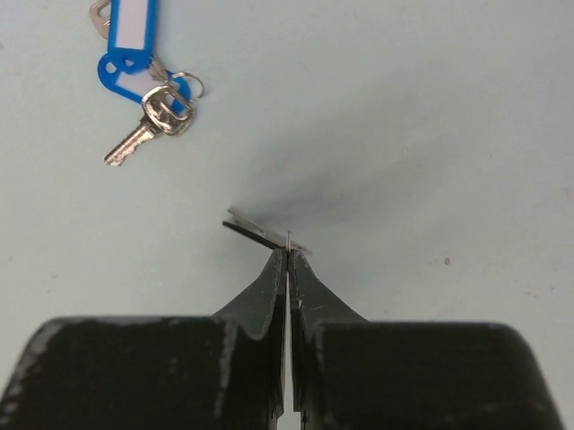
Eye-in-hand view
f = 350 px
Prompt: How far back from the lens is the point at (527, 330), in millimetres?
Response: 215mm

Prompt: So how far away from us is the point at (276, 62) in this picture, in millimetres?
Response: 190mm

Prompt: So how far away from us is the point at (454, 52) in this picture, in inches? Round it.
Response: 8in

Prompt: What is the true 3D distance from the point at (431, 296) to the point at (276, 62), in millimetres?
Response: 160mm

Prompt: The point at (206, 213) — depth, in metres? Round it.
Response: 0.19m

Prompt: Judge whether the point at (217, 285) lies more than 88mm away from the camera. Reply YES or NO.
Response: YES

